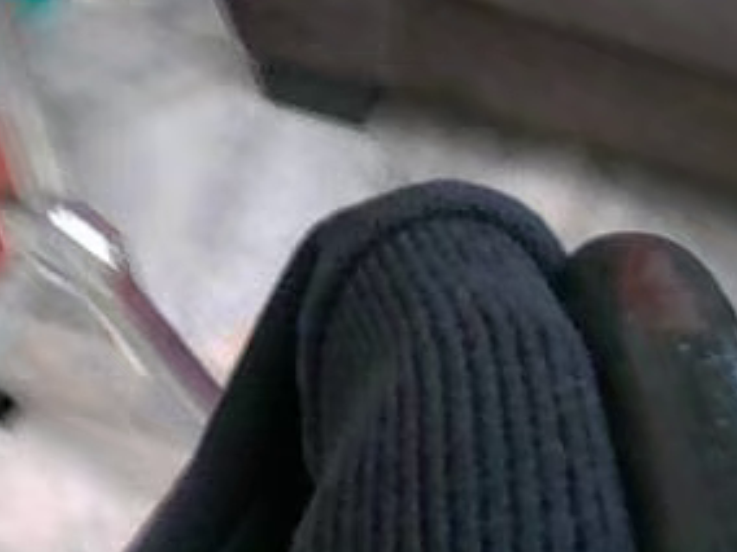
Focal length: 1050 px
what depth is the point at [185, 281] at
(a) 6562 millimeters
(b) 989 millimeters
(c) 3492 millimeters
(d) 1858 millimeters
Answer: b
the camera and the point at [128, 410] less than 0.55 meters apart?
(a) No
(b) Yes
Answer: a
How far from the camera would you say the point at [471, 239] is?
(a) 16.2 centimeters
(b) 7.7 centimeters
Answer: b
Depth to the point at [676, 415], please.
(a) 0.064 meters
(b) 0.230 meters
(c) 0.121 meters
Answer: a
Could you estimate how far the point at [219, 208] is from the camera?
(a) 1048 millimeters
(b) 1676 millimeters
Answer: a
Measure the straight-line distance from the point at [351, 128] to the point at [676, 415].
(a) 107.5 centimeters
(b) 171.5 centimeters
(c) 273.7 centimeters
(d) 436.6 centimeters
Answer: a
